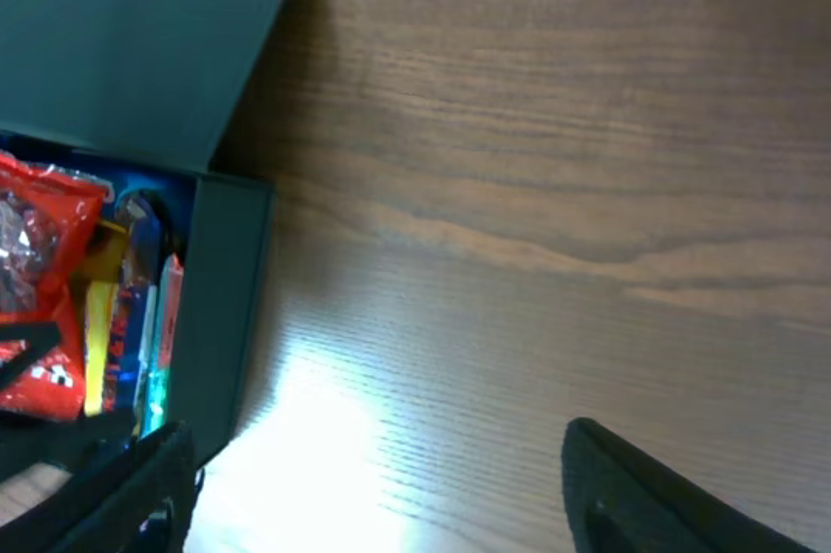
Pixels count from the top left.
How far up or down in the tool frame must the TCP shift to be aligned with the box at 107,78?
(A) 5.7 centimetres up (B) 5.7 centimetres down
A
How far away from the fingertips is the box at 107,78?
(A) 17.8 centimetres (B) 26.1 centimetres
B
